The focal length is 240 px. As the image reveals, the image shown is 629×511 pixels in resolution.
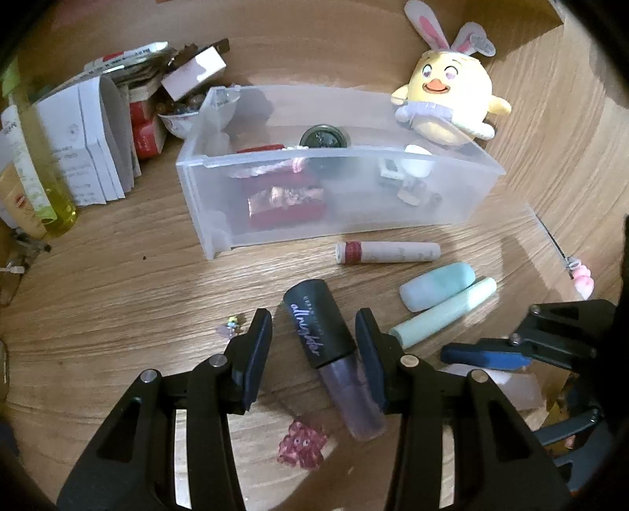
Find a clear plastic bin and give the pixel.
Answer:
(334,155)

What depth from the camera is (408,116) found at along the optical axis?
26.7cm

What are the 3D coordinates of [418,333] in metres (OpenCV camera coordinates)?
(0.061, 0.047, 0.127)

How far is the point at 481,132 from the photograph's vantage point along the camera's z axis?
0.254 meters

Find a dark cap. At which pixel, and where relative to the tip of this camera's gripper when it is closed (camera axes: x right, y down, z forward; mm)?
(315, 334), offset (1, 4, -20)

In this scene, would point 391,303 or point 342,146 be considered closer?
point 391,303

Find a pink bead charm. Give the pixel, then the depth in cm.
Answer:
(303, 444), 9.3 cm

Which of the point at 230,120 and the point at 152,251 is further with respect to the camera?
the point at 230,120

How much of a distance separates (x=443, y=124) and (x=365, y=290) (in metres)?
0.220

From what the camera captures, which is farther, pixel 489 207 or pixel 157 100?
pixel 489 207

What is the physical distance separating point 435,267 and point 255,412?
16.4cm

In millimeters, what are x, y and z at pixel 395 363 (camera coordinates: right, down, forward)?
(29, 39, 76)

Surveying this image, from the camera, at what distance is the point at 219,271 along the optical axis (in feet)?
0.504

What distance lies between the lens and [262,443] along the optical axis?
9.2 centimetres

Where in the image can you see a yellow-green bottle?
[35, 165]

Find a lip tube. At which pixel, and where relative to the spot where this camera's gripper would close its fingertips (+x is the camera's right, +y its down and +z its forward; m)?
(389, 252), offset (0.054, -0.036, 0.035)

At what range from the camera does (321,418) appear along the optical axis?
0.105 meters

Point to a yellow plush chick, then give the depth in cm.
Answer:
(452, 98), 25.6 cm

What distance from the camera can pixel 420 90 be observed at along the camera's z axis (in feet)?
0.959

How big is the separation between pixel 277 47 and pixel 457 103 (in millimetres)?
273

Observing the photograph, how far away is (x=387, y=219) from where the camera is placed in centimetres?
18.3

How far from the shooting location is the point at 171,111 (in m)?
0.203

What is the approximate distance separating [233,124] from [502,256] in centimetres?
32.0
